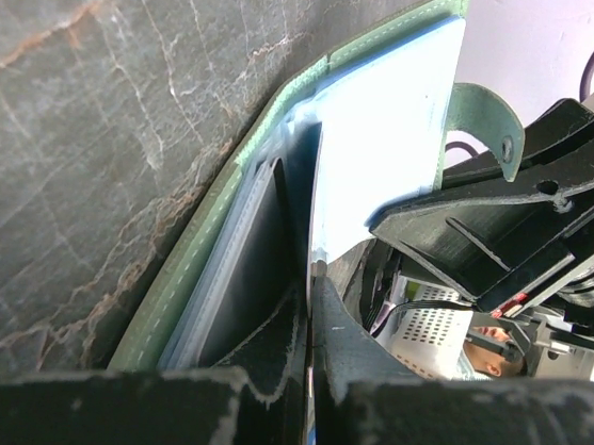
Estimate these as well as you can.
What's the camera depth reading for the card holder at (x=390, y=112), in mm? ~155 mm.
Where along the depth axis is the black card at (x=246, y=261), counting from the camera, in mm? ~108 mm.
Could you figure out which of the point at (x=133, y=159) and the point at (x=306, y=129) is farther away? The point at (x=306, y=129).
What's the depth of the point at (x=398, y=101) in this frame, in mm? ~153 mm.
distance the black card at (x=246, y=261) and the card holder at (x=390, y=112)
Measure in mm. ~79 mm.
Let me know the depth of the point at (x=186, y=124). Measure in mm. ~84 mm.
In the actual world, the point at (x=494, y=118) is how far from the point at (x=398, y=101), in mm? ~47 mm.
